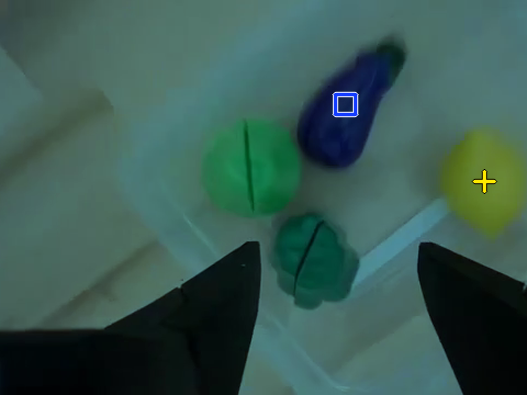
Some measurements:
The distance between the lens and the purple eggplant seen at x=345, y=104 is seven inches.
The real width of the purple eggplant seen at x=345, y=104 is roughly one inch.
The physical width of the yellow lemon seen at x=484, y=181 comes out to two inches.
